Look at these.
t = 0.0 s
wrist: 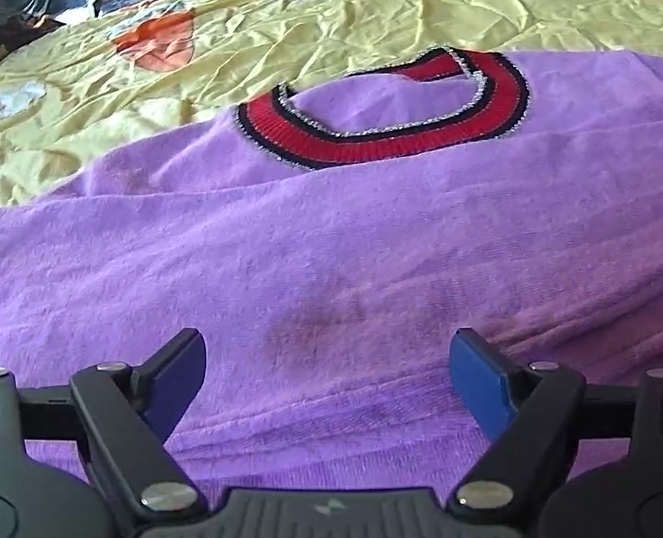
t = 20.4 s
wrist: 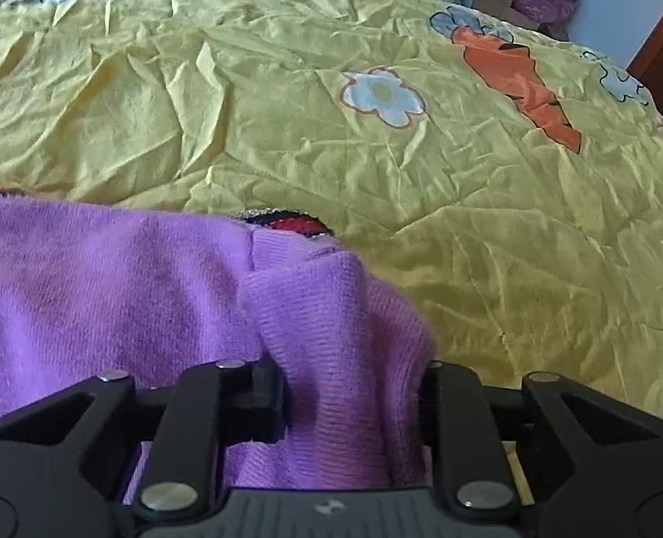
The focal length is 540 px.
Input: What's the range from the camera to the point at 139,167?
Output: 0.267 meters
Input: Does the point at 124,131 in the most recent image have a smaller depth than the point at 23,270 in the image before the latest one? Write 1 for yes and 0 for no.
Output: 0
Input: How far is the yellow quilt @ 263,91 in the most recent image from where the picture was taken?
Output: 0.332 meters
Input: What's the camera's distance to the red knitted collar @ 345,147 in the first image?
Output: 0.266 meters
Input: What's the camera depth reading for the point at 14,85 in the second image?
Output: 0.271 meters
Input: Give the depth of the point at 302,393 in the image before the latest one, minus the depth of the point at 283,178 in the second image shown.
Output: -0.122 meters
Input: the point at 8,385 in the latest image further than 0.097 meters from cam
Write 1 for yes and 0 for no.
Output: 1
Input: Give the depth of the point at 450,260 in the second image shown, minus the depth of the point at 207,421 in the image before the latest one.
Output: 0.126 meters
